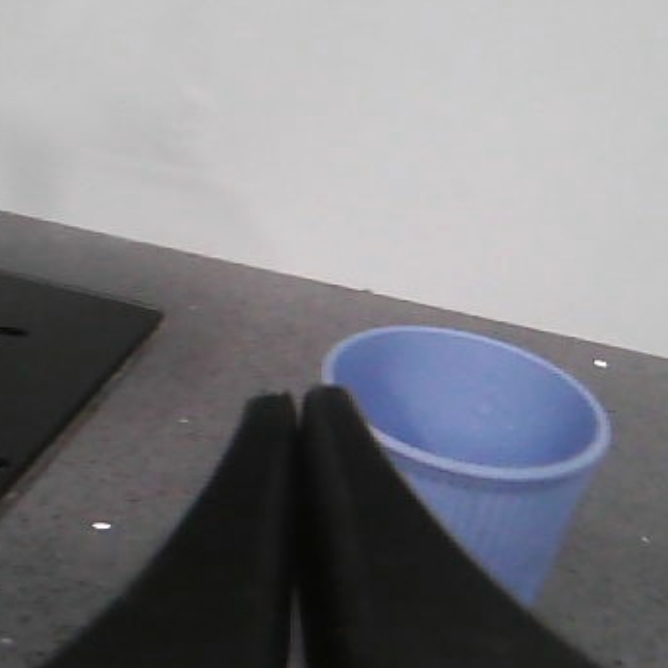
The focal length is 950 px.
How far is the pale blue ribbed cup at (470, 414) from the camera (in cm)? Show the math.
True span ≈ 8.4 cm
Endpoints: (383, 327), (571, 516)
Apparent span = sqrt((571 - 383)^2 + (516 - 327)^2) = 267 px
Distance = focal length * true span / apparent span = 950 * 8.4 / 267 = 29.9 cm
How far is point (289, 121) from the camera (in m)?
0.598
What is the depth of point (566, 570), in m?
0.376
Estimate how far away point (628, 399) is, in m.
0.517
